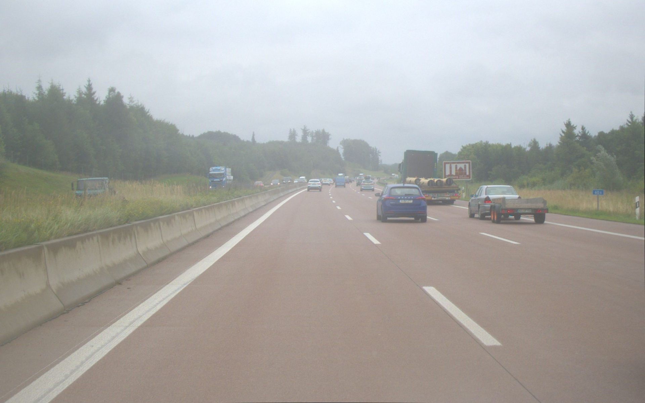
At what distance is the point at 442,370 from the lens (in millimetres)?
9534

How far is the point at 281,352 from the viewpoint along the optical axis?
34.2ft

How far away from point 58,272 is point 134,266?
496cm

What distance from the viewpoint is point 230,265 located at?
2122cm

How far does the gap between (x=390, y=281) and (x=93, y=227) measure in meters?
4.71

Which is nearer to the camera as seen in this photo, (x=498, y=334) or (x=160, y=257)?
(x=498, y=334)

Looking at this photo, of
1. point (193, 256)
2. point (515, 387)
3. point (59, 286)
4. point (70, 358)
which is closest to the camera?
point (515, 387)

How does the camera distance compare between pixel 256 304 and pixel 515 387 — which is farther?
pixel 256 304

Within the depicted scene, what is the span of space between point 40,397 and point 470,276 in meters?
11.6

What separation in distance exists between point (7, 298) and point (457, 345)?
173 inches

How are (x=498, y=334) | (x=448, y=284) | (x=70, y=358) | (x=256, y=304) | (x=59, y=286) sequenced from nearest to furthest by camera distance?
(x=70, y=358)
(x=498, y=334)
(x=59, y=286)
(x=256, y=304)
(x=448, y=284)

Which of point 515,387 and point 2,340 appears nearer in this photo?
point 515,387

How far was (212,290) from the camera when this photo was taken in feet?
54.1

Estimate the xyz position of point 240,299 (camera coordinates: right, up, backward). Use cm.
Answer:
(-104, -132, -1500)

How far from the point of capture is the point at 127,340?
37.0 ft

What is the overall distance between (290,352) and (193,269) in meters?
10.1

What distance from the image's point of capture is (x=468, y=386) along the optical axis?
28.7 ft

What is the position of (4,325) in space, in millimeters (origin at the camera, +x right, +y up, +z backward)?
(-2972, -1200, -10829)

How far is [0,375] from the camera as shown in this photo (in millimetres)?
9091

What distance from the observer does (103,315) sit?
43.9 ft

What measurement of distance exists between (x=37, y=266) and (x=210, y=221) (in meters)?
19.4

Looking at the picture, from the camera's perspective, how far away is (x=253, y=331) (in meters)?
11.9

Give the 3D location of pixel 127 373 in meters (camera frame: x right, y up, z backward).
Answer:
(-1.58, -1.43, -9.41)
